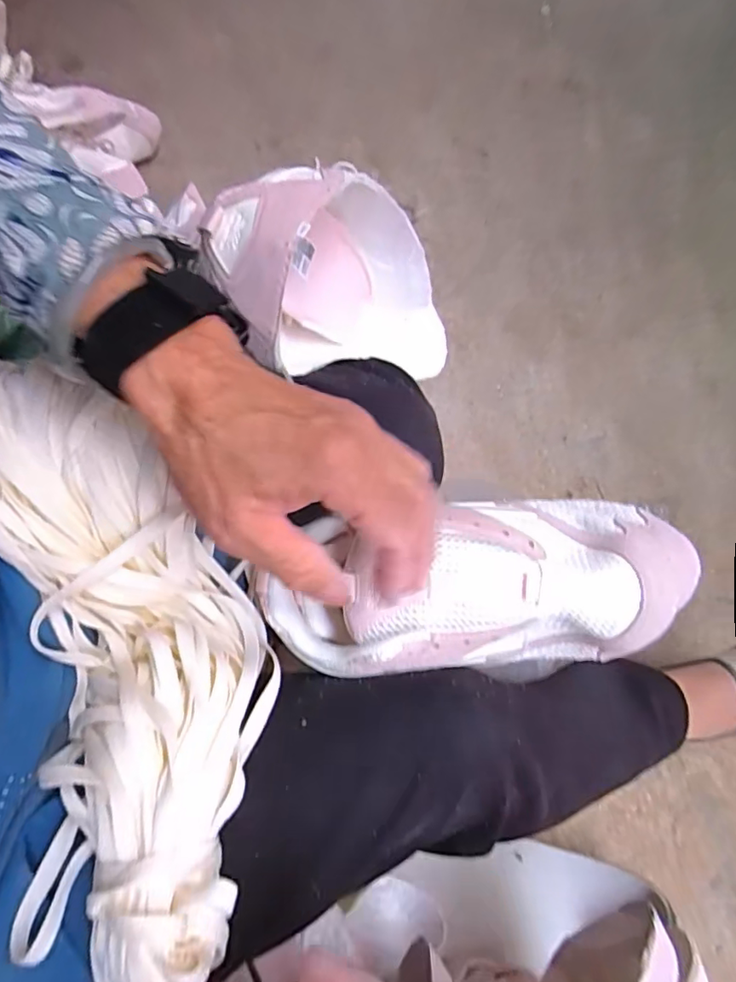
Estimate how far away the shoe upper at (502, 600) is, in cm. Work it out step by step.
Edges: (248, 580), (700, 577)
Physical size: about 26.9 cm
Size in pixels = sqrt((700 - 248)^2 + (580 - 577)^2) = 452 px
Focal length: about 540 px
Distance from the camera = focal length * physical size / size in pixels = 540 * 26.9 / 452 = 32.1 cm
